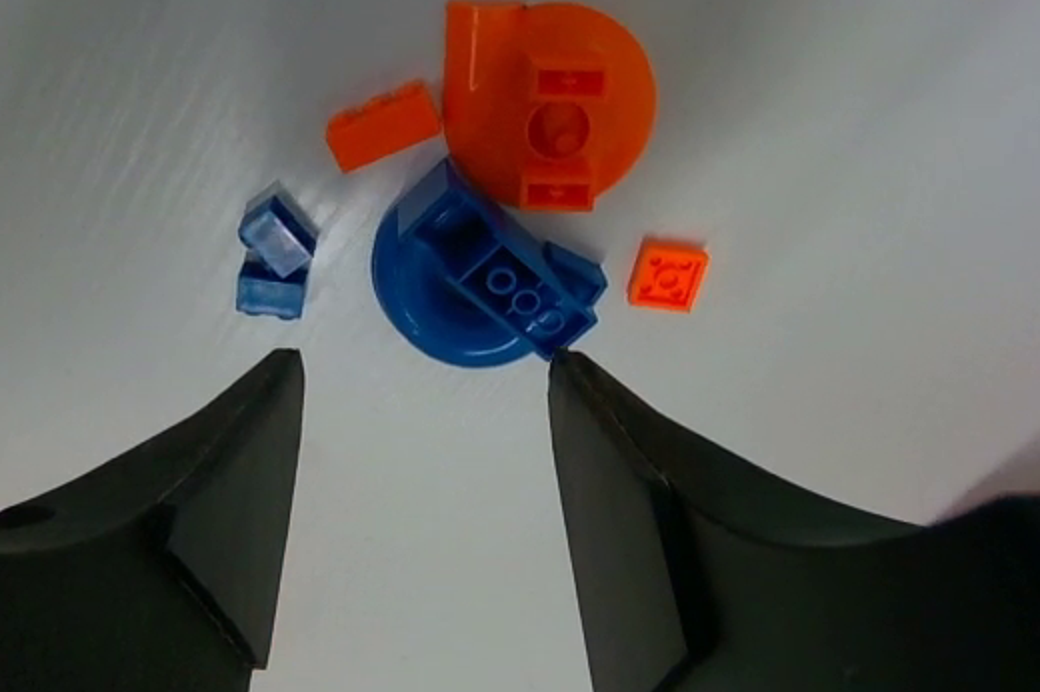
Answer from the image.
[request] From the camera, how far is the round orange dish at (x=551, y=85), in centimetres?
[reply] Estimated at 15.7 centimetres.
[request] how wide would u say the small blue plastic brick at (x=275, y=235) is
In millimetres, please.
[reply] About 13 millimetres.
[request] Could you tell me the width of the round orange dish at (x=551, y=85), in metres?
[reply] I'd estimate 0.047 metres.
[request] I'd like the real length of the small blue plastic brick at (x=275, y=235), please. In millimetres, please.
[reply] Maybe 18 millimetres.
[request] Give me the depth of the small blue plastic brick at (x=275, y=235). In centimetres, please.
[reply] 18.1 centimetres from the camera.
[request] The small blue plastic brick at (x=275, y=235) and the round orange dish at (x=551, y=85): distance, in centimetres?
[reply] Estimated: 7.1 centimetres.
